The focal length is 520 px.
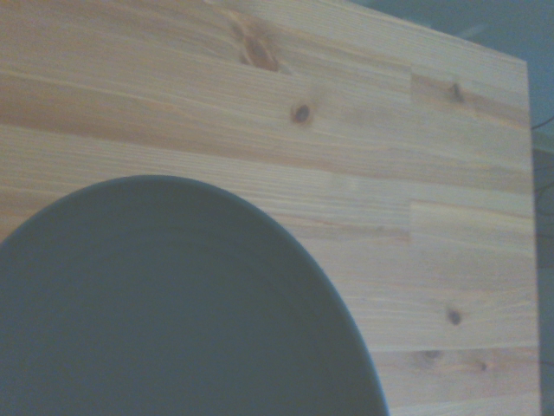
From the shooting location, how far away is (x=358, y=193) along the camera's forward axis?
18.48 inches

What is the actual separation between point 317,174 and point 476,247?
19.9 centimetres

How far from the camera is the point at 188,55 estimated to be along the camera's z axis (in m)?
0.409

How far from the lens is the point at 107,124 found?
1.214 feet

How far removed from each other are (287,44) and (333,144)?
0.311ft

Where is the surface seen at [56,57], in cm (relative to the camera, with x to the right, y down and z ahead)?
(-14.8, -10.7, 36.0)

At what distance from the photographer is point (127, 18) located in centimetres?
39.0

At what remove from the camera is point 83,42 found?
0.371 meters

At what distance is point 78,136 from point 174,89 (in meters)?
0.082

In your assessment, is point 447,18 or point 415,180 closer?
point 415,180

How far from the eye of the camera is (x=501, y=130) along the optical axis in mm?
578

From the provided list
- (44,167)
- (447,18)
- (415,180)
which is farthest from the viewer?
(447,18)

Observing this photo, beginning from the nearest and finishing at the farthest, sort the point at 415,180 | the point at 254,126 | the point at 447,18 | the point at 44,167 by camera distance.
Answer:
the point at 44,167, the point at 254,126, the point at 415,180, the point at 447,18

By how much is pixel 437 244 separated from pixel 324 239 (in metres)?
0.132

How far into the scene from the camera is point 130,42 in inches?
15.28

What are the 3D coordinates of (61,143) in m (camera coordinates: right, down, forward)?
(-0.142, -0.047, 0.353)

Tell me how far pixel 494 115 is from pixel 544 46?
0.679 meters

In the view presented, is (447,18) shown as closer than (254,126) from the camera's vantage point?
No

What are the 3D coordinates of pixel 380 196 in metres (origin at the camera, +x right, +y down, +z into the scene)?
(0.097, -0.016, 0.481)

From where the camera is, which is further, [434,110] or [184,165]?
[434,110]

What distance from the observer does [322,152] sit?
456 millimetres

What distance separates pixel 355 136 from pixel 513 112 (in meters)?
0.230

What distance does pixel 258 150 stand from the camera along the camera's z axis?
0.425 meters
